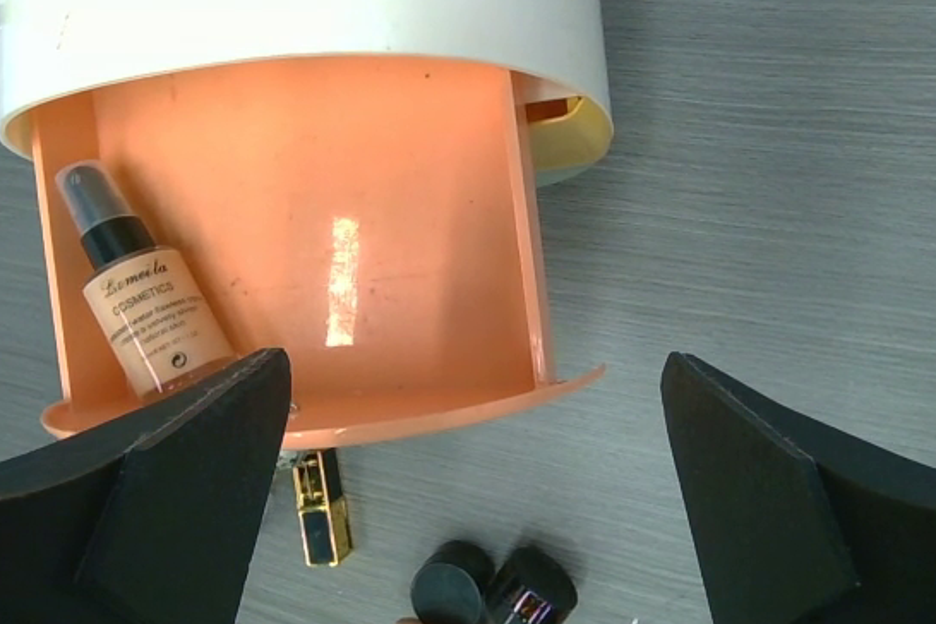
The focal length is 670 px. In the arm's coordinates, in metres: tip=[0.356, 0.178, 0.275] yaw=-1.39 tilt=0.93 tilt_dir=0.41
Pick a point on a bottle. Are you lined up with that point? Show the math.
Bottle: pixel (156, 318)
Where the gripper would land if lowered straight down: (531, 345)
Offset right in the image ≈ -0.136 m
Offset up in the image ≈ 0.007 m
Image right, in the arm's axes = (cos(yaw), sin(yaw)) = (cos(-1.39), sin(-1.39)) = (0.180, -0.984)
Image up, in the arm's axes = (-sin(yaw), cos(yaw)) = (0.984, 0.180)
Move = offset right × image right + offset up × image up = -0.136 × (0.180, -0.984) + 0.007 × (0.984, 0.180) = (-0.018, 0.135) m
Goal = tip + move = (0.356, 0.178) + (-0.018, 0.135) = (0.338, 0.313) m
Length of the move = √((-0.018)² + 0.135²) = 0.136 m
Lined up (within 0.02 m)? 0.136 ≥ 0.02, so no
